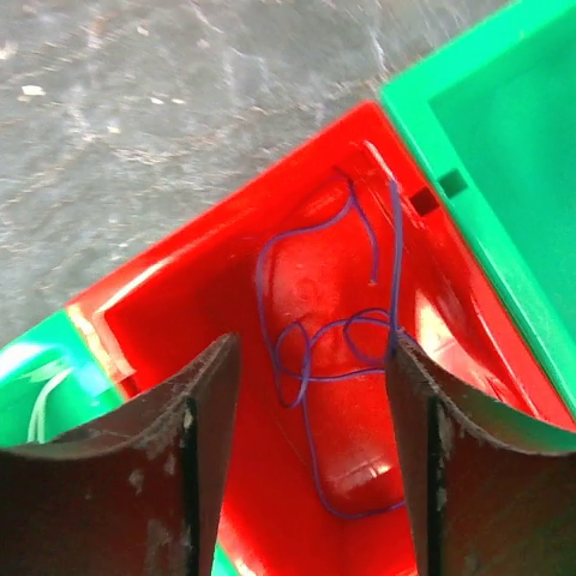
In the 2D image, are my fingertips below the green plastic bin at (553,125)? Yes.
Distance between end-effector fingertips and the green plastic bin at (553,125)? The fingertips are 148mm from the green plastic bin at (553,125).
